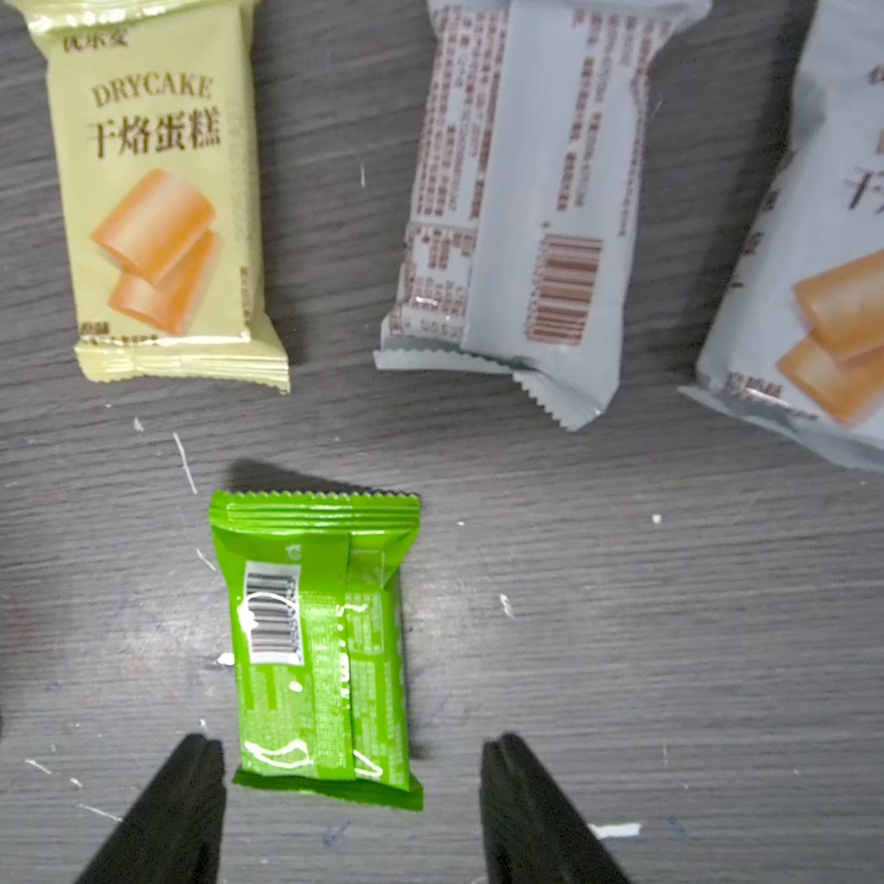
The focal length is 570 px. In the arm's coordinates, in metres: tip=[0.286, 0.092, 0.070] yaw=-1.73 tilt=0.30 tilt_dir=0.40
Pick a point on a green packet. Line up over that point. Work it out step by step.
Green packet: at (310, 550)
Spot straight below the gripper: (411, 587)
Gap right in the picture ≈ -0.025 m
Gap up in the picture ≈ 0.012 m
Picture right, in the arm's axes = (cos(yaw), sin(yaw)) = (cos(-1.73), sin(-1.73)) = (-0.159, -0.987)
Picture up, in the arm's axes = (-sin(yaw), cos(yaw)) = (0.987, -0.159)
Move = gap right × picture right + gap up × picture up = -0.025 × (-0.159, -0.987) + 0.012 × (0.987, -0.159) = (0.016, 0.023) m
Goal = tip + move = (0.286, 0.092) + (0.016, 0.023) = (0.302, 0.115) m
Distance to move = √(0.016² + 0.023²) = 0.028 m
Lined up before the move (within 0.02 m)? 0.028 ≥ 0.02, so no
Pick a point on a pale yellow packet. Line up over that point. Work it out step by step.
Pale yellow packet: at (140, 32)
Spot straight below the gripper: (411, 587)
Gap right in the picture ≈ -0.058 m
Gap up in the picture ≈ 0.122 m
Picture right, in the arm's axes = (cos(yaw), sin(yaw)) = (cos(-1.73), sin(-1.73)) = (-0.159, -0.987)
Picture up, in the arm's axes = (-sin(yaw), cos(yaw)) = (0.987, -0.159)
Move = gap right × picture right + gap up × picture up = -0.058 × (-0.159, -0.987) + 0.122 × (0.987, -0.159) = (0.130, 0.038) m
Goal = tip + move = (0.286, 0.092) + (0.130, 0.038) = (0.416, 0.130) m
Distance to move = √(0.130² + 0.038²) = 0.135 m
Lined up before the move (within 0.02 m)? 0.135 ≥ 0.02, so no
